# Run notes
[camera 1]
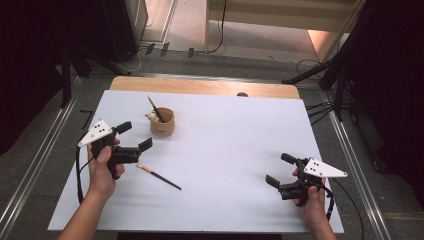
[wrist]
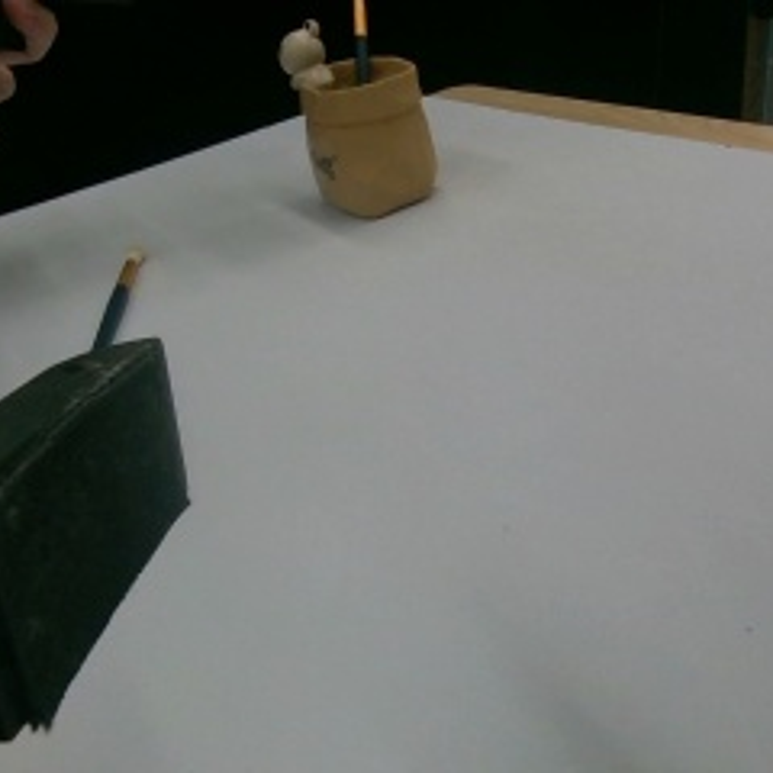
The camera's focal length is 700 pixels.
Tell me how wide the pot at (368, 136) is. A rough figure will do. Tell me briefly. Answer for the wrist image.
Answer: The pot at (368, 136) is roughly 7 cm across.
